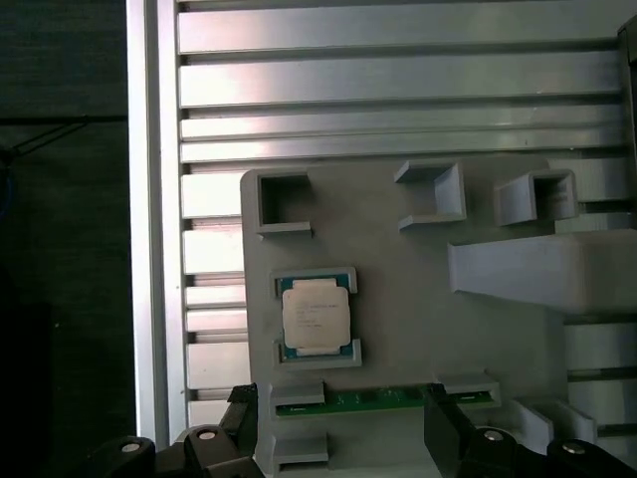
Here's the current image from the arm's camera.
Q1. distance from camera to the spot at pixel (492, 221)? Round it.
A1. approximately 28 cm

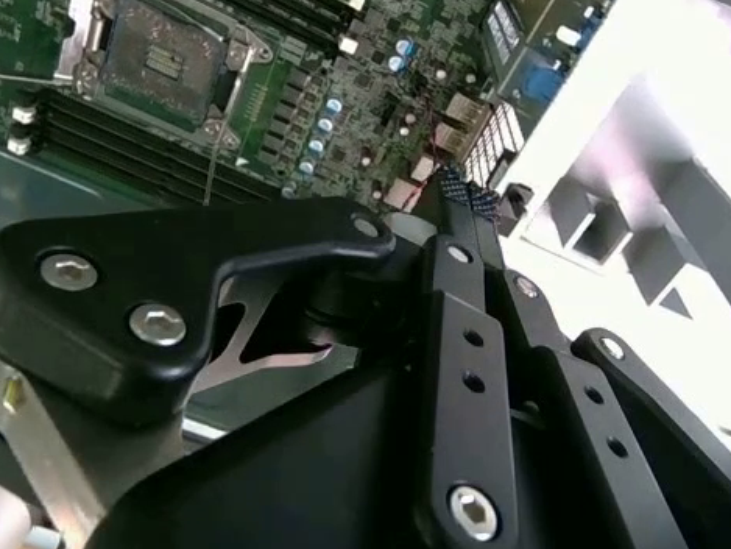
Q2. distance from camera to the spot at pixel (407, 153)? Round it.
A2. approximately 35 cm

